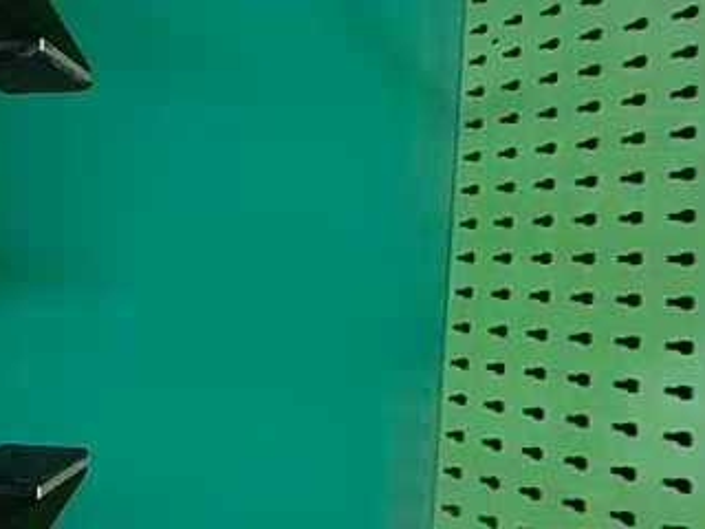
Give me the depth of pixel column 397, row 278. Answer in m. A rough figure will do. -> Approx. 0.59 meters
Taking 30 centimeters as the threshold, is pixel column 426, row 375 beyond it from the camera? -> Yes
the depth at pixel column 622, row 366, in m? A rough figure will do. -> Approx. 0.58 meters
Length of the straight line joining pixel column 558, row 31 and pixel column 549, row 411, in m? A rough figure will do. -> Approx. 0.51 meters
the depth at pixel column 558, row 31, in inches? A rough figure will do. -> Approx. 26 inches
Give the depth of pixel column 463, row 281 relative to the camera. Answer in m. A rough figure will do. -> Approx. 0.70 meters
